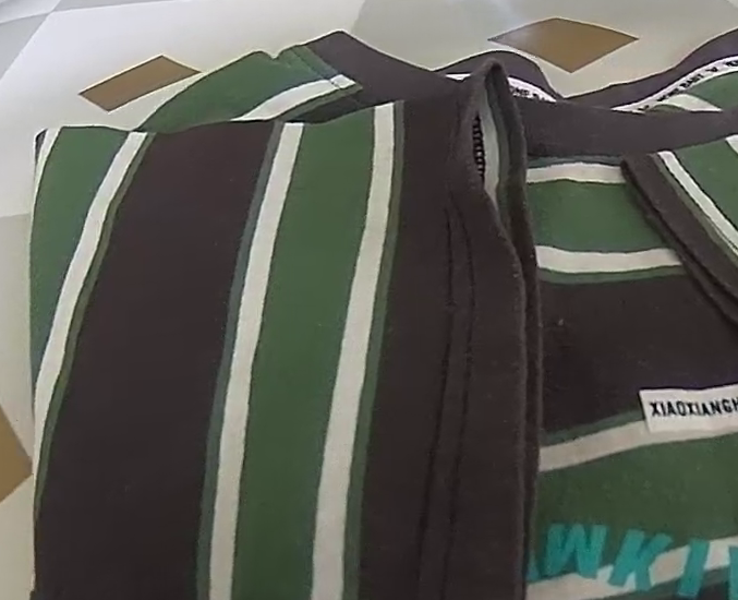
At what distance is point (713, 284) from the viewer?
0.186 m

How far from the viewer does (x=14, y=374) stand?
21.3 centimetres

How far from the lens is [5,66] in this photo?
0.370 metres

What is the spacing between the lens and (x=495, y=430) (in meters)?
0.157

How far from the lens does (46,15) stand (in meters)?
0.403

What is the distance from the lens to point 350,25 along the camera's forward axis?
14.20 inches

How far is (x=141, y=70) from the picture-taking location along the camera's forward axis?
13.47 inches
